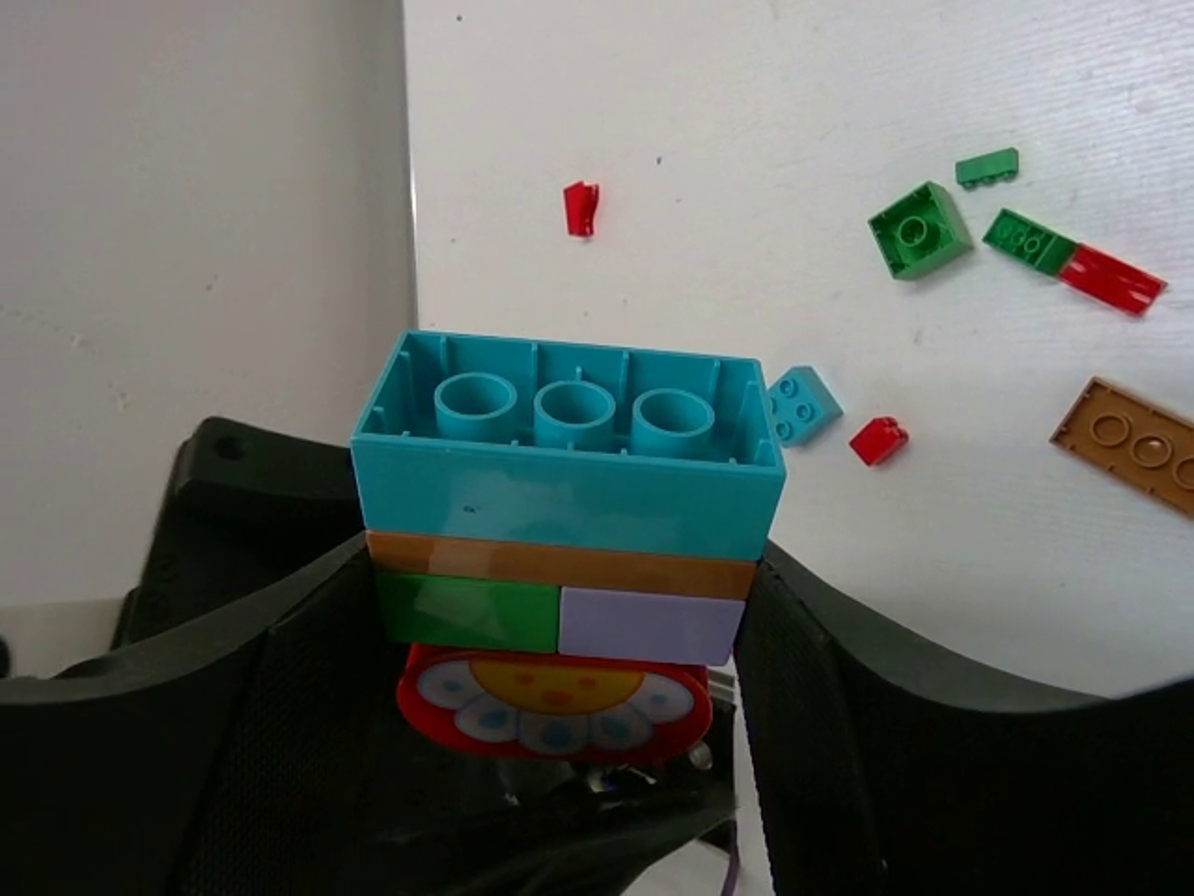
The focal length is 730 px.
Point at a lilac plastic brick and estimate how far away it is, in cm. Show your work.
Pixel: (603, 624)
Endpoints: (561, 620), (736, 634)
Apparent size = sqrt((736 - 561)^2 + (634 - 620)^2) = 176 px
Physical size ≈ 3.1 cm
Distance = focal length * physical size / apparent size = 730 * 3.1 / 176 = 12.9 cm
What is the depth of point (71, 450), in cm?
55.1
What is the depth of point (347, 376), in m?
0.718
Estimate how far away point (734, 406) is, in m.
0.129
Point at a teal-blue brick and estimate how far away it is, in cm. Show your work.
Pixel: (681, 486)
Endpoints: (358, 427), (782, 461)
Apparent size = sqrt((782 - 358)^2 + (461 - 427)^2) = 425 px
Physical size ≈ 6.4 cm
Distance = focal length * physical size / apparent size = 730 * 6.4 / 425 = 11.0 cm
